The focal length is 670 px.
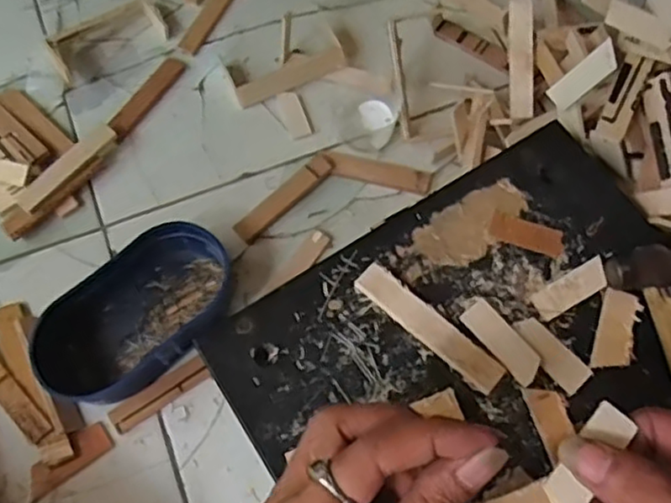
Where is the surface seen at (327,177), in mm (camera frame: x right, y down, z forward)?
(-7, -63, 569)

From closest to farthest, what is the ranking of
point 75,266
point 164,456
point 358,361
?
point 358,361 → point 164,456 → point 75,266

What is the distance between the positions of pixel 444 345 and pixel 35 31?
1.639 feet

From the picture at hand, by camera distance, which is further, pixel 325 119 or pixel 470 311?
pixel 325 119

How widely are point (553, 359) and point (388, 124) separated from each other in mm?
274

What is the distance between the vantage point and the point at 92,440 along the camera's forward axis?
49.4 cm

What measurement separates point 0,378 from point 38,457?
6.6cm

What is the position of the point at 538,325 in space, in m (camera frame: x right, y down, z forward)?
(0.119, 0.043, 0.392)

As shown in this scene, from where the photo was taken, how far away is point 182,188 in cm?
57.5

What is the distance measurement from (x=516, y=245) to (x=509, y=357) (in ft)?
0.237

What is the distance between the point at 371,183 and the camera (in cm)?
57.3

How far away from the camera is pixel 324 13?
0.635 meters

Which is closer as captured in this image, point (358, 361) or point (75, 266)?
point (358, 361)

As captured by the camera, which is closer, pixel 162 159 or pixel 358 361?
pixel 358 361

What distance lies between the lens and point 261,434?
1.220 ft

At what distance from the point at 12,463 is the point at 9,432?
0.071 feet

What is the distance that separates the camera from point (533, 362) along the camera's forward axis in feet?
1.254

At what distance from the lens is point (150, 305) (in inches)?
21.06

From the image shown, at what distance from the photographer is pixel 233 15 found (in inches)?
25.03

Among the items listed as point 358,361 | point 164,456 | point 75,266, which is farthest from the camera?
point 75,266

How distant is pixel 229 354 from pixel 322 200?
0.214 meters

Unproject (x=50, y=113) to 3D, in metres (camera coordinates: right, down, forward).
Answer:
(-0.254, -0.123, 0.599)

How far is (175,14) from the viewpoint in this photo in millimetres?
636
